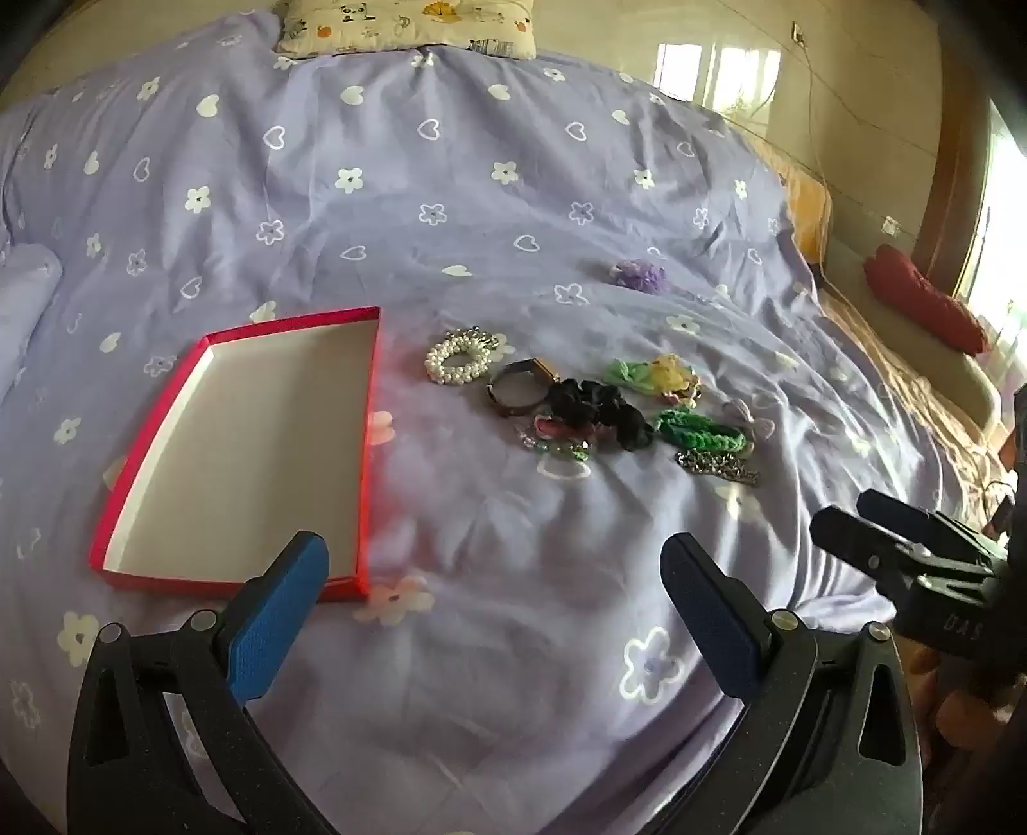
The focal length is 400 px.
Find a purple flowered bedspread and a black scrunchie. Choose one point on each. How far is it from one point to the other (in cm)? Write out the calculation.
Purple flowered bedspread: at (518, 679), depth ≈ 15.0 cm
Black scrunchie: at (583, 404), depth ≈ 28.3 cm
Gap in the image plane ≈ 13.9 cm
Depth gap = 28.3 - 15.0 = 13.3 cm
Total distance = √(gap in the image plane² + depth gap²) = √(13.9² + 13.3²) = 19.2 cm
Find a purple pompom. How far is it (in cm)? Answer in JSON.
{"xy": [643, 277], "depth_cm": 47.6}
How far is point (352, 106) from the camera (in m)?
0.43
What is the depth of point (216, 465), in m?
0.25
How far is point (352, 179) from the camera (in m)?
0.48
